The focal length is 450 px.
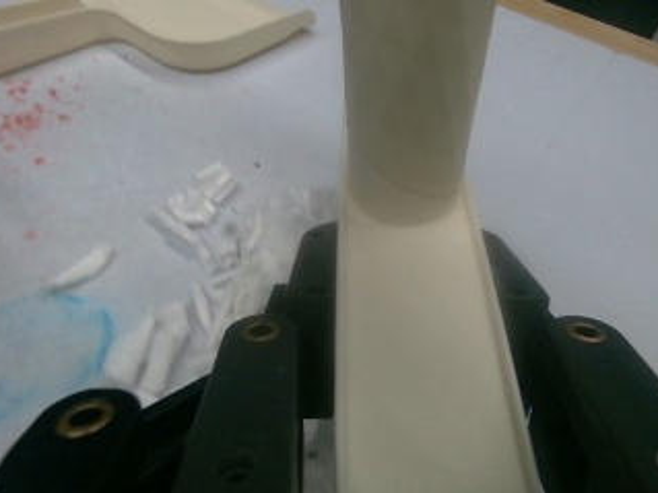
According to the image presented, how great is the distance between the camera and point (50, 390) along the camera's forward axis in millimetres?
148

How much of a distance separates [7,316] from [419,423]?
0.159m

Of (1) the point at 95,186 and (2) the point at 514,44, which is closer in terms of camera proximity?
(1) the point at 95,186

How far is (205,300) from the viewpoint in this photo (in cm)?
16.8

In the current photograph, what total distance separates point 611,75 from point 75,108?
1.098 ft

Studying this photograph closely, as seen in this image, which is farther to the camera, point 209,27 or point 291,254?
point 209,27

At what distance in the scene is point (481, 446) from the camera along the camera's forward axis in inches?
2.43

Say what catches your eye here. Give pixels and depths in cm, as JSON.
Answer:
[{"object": "shreds", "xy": [196, 211], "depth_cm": 19.7}]

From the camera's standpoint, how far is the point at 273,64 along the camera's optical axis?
0.901 feet

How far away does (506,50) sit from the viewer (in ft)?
1.009

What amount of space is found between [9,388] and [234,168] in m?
0.121

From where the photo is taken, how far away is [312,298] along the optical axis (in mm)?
83

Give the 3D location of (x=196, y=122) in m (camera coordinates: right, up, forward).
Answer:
(-0.067, 0.064, 0.236)

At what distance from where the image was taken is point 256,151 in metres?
0.224

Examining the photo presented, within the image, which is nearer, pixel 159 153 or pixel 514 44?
pixel 159 153

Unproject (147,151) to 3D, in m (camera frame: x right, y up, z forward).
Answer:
(-0.086, 0.045, 0.220)

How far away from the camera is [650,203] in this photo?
0.716 feet

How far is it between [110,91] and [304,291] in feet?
0.714
